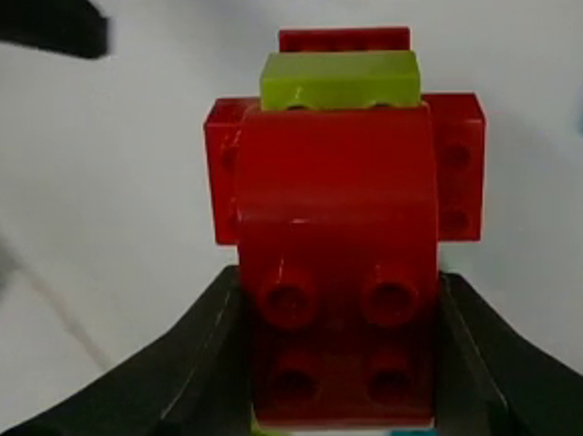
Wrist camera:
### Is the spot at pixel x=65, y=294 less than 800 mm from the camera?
yes

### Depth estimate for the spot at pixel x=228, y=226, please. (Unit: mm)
138

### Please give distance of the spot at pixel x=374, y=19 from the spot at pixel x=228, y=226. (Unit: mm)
295

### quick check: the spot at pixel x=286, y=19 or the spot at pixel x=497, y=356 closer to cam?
spot at pixel x=497, y=356

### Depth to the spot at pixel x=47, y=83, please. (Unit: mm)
533

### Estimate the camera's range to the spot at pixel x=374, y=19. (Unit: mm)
407

